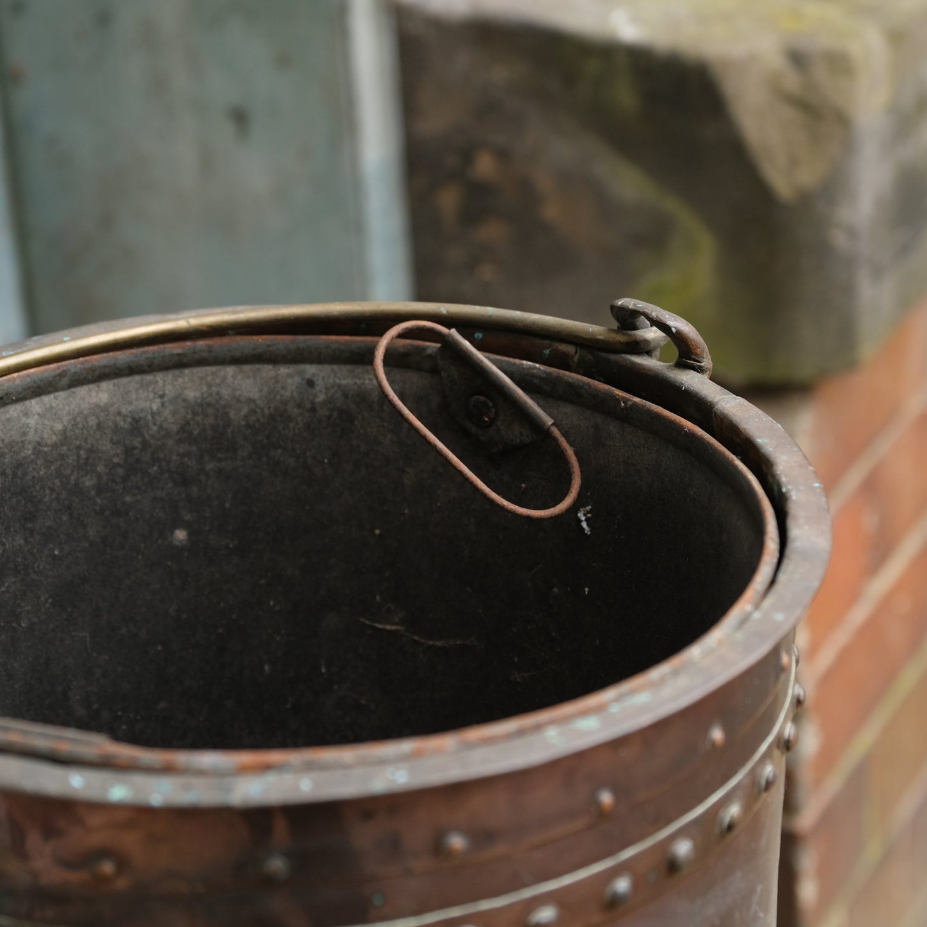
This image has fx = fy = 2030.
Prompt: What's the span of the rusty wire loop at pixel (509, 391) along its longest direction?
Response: Maybe 3.5 in.

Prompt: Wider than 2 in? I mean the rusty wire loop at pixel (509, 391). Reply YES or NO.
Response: NO

